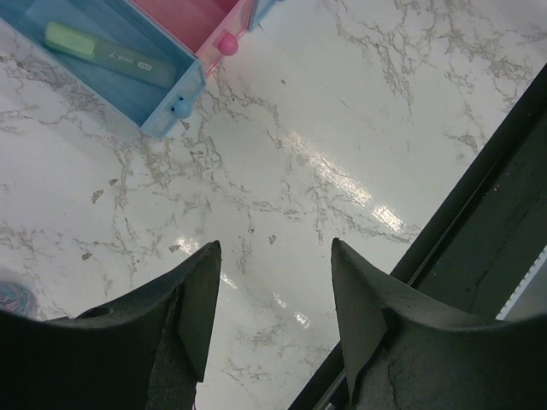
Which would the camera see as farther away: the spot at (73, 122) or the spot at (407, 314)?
The spot at (73, 122) is deeper.
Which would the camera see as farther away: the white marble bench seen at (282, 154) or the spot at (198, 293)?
The white marble bench seen at (282, 154) is deeper.
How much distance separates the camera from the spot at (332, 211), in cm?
Roughly 37.9 centimetres from the viewpoint.
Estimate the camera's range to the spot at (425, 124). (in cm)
Roughly 39.3 centimetres from the viewpoint.
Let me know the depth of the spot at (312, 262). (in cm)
37.9 centimetres or so.
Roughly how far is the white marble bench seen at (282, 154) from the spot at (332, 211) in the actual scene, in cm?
I get 8.6 centimetres.
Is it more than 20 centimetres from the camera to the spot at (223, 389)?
Yes
